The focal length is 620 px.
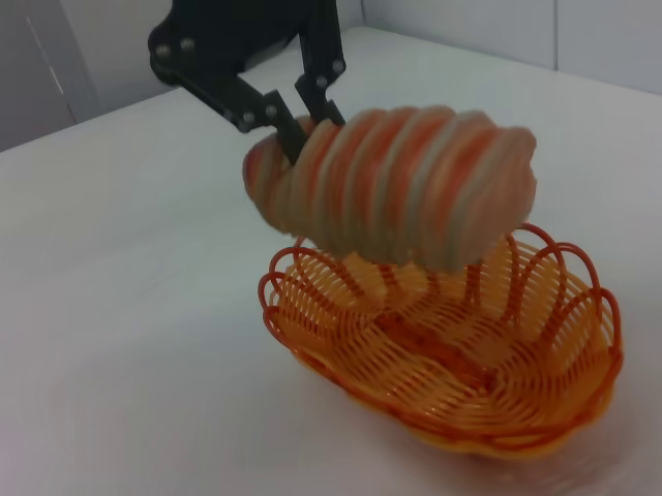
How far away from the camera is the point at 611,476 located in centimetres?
25.8

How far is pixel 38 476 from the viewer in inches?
12.67

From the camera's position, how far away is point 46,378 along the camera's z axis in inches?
15.30

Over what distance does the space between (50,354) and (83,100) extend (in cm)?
70.6

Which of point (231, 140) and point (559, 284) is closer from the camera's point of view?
point (559, 284)

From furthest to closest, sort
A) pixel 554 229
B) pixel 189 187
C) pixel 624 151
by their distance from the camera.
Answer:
pixel 189 187 > pixel 624 151 > pixel 554 229

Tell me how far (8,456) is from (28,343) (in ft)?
0.338

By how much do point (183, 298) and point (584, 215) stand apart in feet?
0.907

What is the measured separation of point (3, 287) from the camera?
49.7 cm

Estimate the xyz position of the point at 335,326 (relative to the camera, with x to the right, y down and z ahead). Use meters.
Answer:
(-0.001, 0.044, 0.362)

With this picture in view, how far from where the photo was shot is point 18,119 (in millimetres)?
1190

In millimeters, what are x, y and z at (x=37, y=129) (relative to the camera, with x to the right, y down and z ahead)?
(-572, -229, 1207)

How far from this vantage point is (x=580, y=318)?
0.968 feet

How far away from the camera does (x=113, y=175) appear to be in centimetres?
65.1

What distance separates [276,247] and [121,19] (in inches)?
21.94

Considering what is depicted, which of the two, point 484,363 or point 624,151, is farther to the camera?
point 624,151

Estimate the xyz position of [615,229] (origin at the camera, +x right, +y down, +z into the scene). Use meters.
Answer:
(0.175, -0.012, 0.397)

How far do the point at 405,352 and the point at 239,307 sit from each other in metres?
0.128

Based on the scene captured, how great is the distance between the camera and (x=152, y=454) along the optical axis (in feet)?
1.048

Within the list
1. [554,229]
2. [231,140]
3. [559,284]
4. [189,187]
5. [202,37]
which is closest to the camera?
[202,37]

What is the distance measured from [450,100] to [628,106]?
0.551ft

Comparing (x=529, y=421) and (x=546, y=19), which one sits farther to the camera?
(x=546, y=19)

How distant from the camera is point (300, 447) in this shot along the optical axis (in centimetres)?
30.4
